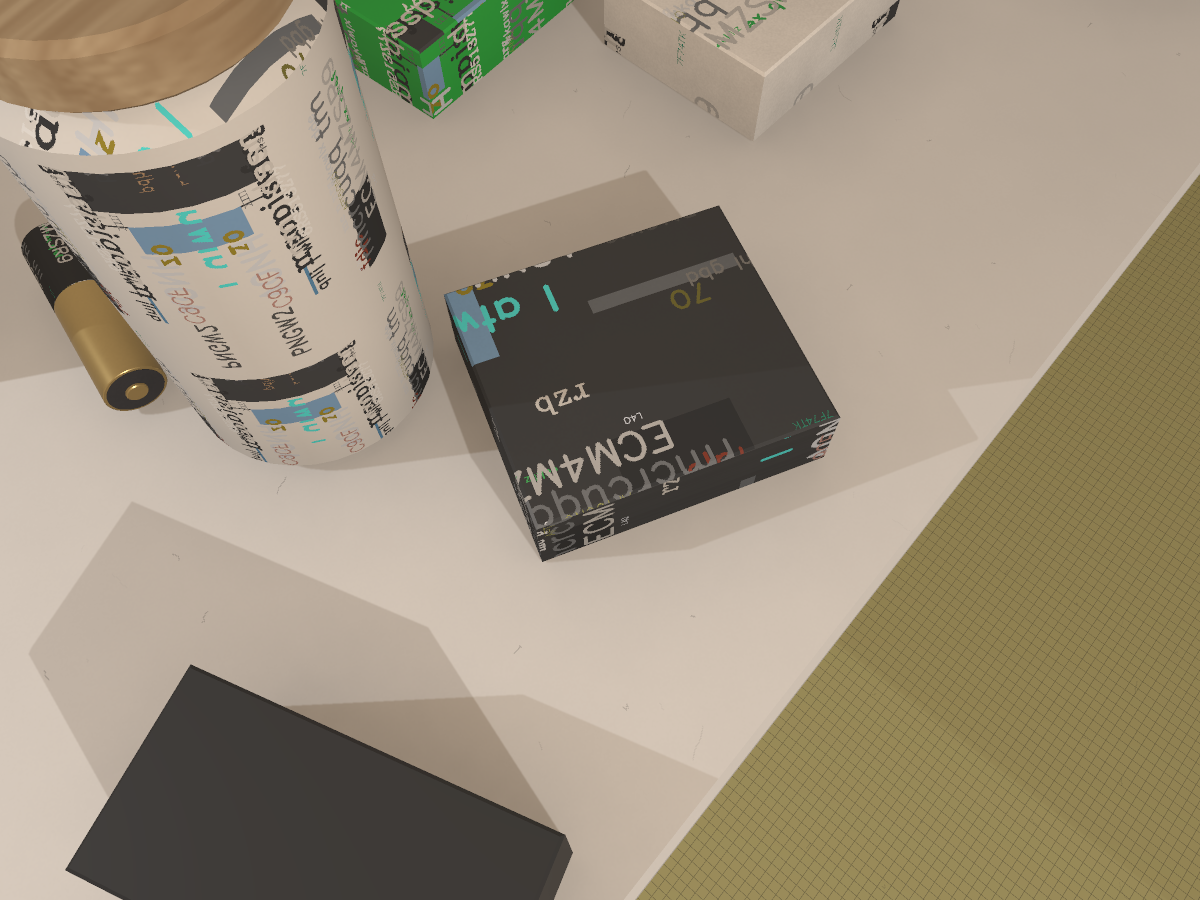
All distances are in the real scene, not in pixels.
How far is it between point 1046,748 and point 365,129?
894 mm

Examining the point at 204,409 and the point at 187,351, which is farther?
the point at 204,409

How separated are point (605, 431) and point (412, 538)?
0.207 feet

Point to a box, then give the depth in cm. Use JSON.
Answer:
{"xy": [299, 816], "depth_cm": 20.3}

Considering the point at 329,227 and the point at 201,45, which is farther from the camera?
the point at 329,227

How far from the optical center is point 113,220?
7.37 inches

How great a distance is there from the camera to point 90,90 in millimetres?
162

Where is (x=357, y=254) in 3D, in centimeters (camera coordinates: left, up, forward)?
(5.5, 4.4, 22.6)

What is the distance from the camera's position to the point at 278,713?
0.212 meters

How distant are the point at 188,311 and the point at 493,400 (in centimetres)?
8.3

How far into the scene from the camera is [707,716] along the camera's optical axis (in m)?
0.256

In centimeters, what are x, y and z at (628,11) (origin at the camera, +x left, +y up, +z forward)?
(-1.0, 14.9, 34.0)

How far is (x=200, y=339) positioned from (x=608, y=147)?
169 mm

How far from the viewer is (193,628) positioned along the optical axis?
26.7 cm

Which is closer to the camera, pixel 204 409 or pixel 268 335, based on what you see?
pixel 268 335

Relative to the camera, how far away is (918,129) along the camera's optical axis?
13.51 inches

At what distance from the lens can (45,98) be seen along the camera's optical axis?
0.164m

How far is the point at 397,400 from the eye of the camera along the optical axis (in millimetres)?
279
